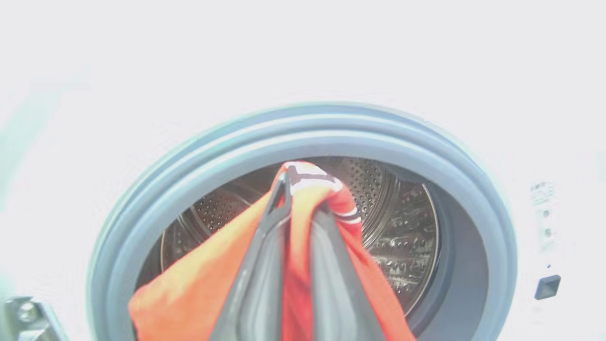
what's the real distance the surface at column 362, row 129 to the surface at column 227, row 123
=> 81 millimeters
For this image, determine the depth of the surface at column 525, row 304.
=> 199 millimeters
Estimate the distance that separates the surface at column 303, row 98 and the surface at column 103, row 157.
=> 125 millimeters
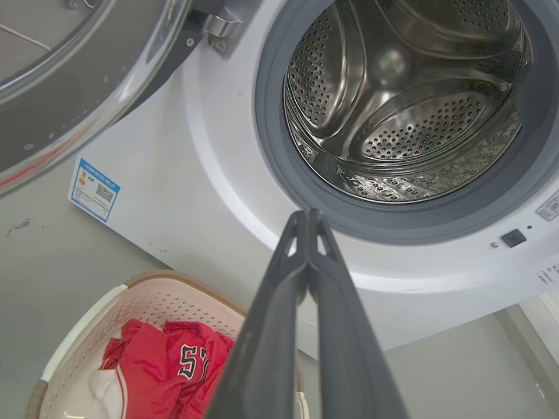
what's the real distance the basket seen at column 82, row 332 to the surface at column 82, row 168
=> 253 millimeters
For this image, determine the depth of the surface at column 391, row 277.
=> 427 millimeters
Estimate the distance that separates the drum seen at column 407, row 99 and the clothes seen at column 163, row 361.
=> 670 millimeters
